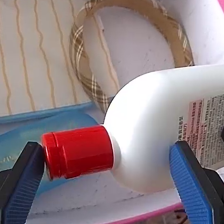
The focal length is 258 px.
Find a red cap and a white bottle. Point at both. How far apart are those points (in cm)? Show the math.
Red cap: at (76, 152), depth: about 10.9 cm
White bottle: at (189, 116), depth: about 12.3 cm
Offset across the image: about 5.6 cm
Depth offset = 12.3 - 10.9 = 1.4 cm
Straight-line distance = sqrt(offset across the image^2 + depth offset^2) = sqrt(5.6^2 + 1.4^2) = 5.8 cm
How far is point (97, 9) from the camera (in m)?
0.28
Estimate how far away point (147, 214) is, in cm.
13.1
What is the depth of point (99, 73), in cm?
25.3
